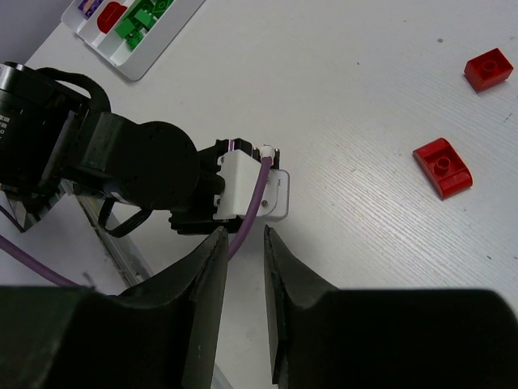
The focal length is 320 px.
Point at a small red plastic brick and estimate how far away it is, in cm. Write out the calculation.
Pixel: (439, 161)
Opposite edges: (428, 144), (459, 190)
Apparent size = √((459 - 428)² + (190 - 144)²) = 55 px
Real size ≈ 5.9 cm
Depth = focal length × real size / apparent size = 320 × 5.9 / 55 = 34.3 cm
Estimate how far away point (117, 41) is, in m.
0.600
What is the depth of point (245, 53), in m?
0.497
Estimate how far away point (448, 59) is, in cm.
38.2
